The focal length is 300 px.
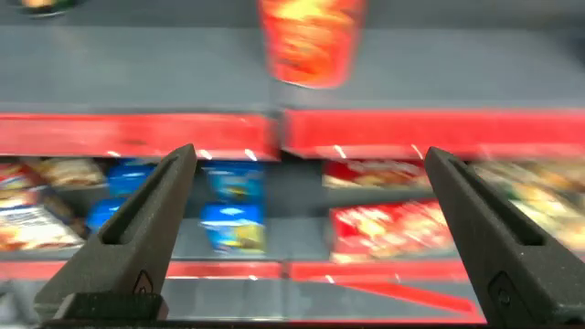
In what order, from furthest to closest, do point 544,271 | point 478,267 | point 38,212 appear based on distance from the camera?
point 38,212
point 478,267
point 544,271

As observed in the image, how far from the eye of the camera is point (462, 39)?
0.359 meters

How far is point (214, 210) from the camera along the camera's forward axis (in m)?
0.500

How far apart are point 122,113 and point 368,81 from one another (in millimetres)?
247

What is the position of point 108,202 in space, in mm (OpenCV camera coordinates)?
(-301, 62, 486)

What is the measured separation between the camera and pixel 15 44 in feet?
1.090

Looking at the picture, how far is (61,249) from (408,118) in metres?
0.636

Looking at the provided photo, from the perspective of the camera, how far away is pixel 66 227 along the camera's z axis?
512 millimetres

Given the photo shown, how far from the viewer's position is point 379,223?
0.520 m

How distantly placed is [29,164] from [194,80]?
47.2cm

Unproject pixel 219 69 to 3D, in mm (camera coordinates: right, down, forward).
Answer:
(-78, -102, 322)

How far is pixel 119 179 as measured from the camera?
521 mm

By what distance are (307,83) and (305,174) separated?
0.395 m

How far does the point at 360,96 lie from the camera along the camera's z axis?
0.989 ft

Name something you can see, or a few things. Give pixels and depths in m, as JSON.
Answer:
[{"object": "red can", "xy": [311, 41], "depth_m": 0.276}]

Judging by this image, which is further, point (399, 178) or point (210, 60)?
point (399, 178)

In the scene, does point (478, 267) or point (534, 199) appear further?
point (534, 199)

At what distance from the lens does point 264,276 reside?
575 mm
